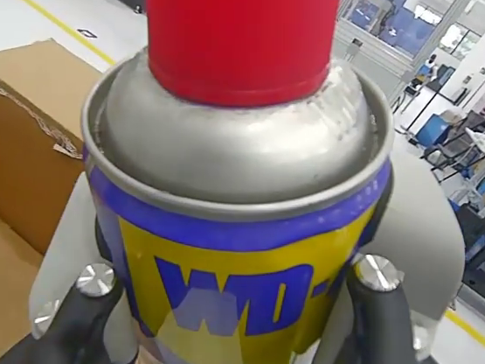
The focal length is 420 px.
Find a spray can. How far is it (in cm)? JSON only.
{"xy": [239, 167], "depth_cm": 7.3}
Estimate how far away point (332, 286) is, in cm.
9.2
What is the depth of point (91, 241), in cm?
10.0
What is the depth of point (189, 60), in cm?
7.2
